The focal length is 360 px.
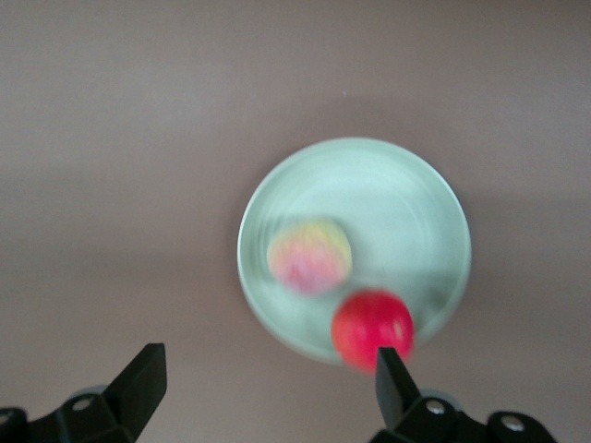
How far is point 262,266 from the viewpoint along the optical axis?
1.230 feet

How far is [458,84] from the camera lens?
33.7 centimetres

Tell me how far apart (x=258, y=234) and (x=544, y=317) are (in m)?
0.32

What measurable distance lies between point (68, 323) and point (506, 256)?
49.8cm

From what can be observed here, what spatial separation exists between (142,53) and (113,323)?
0.30 m

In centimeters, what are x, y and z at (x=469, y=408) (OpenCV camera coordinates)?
(19.7, 21.3, 40.6)

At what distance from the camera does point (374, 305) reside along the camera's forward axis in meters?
0.33

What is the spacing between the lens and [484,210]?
14.17 inches

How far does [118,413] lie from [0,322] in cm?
43.7

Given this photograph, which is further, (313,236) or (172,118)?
(172,118)

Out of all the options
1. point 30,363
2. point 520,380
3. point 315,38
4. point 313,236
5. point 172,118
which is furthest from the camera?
point 30,363

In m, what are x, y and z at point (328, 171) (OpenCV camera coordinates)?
(0.030, -0.051, 0.354)

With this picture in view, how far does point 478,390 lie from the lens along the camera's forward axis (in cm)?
40.1

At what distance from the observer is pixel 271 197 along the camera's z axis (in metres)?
0.36

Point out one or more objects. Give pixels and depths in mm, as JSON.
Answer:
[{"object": "plate", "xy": [397, 202], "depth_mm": 359}]

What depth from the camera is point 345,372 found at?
40.8cm

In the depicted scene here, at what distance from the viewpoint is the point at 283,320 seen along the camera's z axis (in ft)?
1.26

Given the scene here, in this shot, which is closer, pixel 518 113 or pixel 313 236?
pixel 313 236
